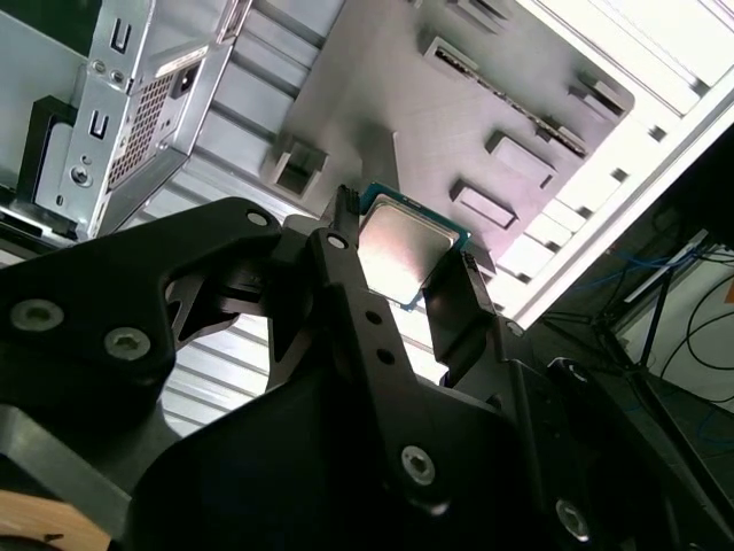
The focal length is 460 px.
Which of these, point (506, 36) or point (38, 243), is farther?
point (506, 36)

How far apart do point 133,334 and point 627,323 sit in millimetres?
1530

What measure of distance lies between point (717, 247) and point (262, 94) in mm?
1349

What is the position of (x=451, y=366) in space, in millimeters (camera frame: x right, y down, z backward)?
(25, 28, -134)

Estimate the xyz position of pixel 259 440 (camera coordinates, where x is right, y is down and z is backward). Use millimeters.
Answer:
(-15, 24, -64)

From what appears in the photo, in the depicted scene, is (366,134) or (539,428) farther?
(366,134)

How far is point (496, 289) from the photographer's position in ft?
1.433

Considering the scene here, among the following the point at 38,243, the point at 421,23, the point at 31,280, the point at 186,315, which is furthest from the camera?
the point at 421,23

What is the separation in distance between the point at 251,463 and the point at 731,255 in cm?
152.8

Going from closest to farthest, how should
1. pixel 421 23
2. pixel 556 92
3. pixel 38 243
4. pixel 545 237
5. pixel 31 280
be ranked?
pixel 31 280, pixel 38 243, pixel 421 23, pixel 556 92, pixel 545 237

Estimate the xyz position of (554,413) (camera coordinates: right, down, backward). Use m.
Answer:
(0.037, 0.028, -0.090)

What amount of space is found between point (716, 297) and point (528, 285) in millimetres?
1228

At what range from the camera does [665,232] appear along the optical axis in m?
1.338

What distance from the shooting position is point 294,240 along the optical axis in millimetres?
119

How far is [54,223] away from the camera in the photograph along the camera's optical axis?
0.688 ft

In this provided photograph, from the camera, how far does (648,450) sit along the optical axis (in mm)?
97

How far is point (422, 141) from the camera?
0.351m

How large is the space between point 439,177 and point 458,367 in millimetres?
260

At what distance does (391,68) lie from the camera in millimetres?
323

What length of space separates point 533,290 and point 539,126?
0.162m

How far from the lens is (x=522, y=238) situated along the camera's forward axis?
40.5cm

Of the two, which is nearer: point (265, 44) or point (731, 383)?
point (265, 44)

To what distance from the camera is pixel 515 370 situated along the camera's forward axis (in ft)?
0.327
